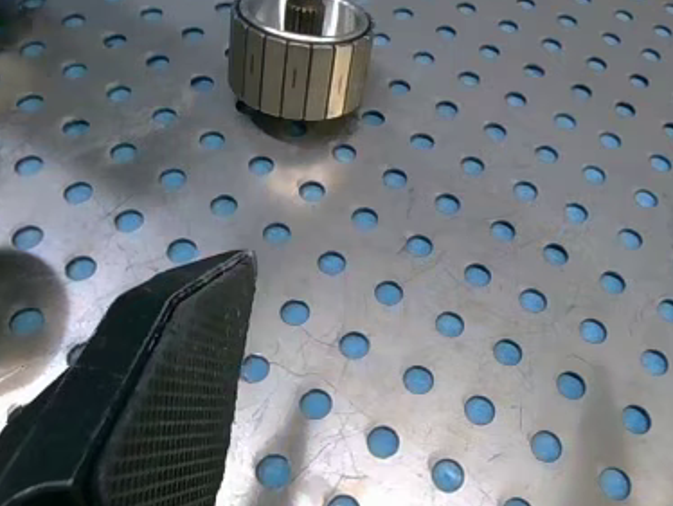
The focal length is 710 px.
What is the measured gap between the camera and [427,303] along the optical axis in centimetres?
16.4

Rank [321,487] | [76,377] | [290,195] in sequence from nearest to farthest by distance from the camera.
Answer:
1. [76,377]
2. [321,487]
3. [290,195]

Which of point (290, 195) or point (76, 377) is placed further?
point (290, 195)

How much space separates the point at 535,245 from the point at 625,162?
4.2cm

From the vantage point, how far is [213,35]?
210 millimetres

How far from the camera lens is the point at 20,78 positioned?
0.195 metres

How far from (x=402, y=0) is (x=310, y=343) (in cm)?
12.6

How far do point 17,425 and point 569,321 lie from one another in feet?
0.415

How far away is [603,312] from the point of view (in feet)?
0.538

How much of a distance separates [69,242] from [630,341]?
5.13 inches

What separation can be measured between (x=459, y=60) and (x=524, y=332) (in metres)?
0.092

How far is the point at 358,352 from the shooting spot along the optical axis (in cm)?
15.7

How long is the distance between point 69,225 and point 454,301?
9.0 centimetres

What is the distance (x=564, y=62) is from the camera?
0.212 metres

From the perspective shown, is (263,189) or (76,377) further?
(263,189)

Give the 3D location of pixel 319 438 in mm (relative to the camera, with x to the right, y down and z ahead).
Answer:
(-3, 37, 145)

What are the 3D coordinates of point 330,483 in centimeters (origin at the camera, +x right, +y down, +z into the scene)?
(-0.1, 4.4, 14.0)

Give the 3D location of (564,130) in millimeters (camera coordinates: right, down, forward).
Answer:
(66, -35, 197)

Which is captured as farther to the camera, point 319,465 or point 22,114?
point 22,114

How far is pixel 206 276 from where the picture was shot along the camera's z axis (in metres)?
0.090

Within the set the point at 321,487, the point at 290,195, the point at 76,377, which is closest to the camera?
the point at 76,377

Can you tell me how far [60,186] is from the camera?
0.176 m

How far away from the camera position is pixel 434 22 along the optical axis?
0.220m
